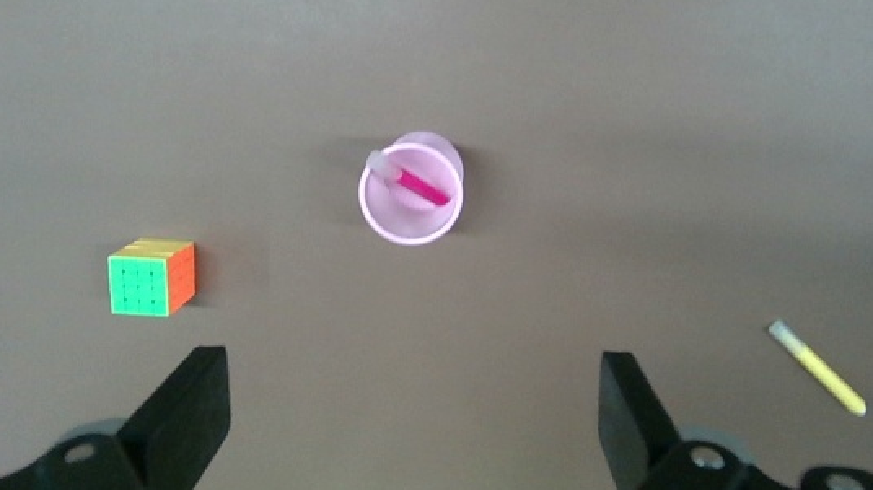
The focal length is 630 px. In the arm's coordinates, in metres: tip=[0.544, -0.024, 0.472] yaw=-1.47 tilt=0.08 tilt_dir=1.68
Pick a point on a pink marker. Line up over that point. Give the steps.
Pink marker: pixel (378, 161)
Where the gripper would land: (484, 171)
Offset right in the picture: about -0.085 m
Offset up in the picture: about 0.022 m
Picture right, in the arm's axes = (cos(yaw), sin(yaw)) = (cos(-1.47), sin(-1.47)) = (0.101, -0.995)
Picture up, in the arm's axes = (-sin(yaw), cos(yaw)) = (0.995, 0.101)
Move = offset right * picture right + offset up * picture up = -0.085 * (0.101, -0.995) + 0.022 * (0.995, 0.101) = (0.013, 0.087) m
Goal = tip + move = (0.544, -0.024) + (0.013, 0.087) = (0.557, 0.063) m
Length of the move = sqrt(0.013^2 + 0.087^2) = 0.088 m
Lined up already (within 0.02 m)? 0.088 >= 0.02, so no
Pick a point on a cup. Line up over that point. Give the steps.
Cup: pixel (401, 217)
Where the gripper would land: (484, 171)
Offset right in the picture: about -0.078 m
Offset up in the picture: about -0.038 m
Picture right, in the arm's axes = (cos(yaw), sin(yaw)) = (cos(-1.47), sin(-1.47)) = (0.101, -0.995)
Picture up, in the arm's axes = (-sin(yaw), cos(yaw)) = (0.995, 0.101)
Move = offset right * picture right + offset up * picture up = -0.078 * (0.101, -0.995) + (-0.038) * (0.995, 0.101) = (-0.046, 0.074) m
Goal = tip + move = (0.544, -0.024) + (-0.046, 0.074) = (0.498, 0.050) m
Length of the move = sqrt((-0.046)^2 + 0.074^2) = 0.087 m
Lined up already (within 0.02 m)? 0.087 >= 0.02, so no
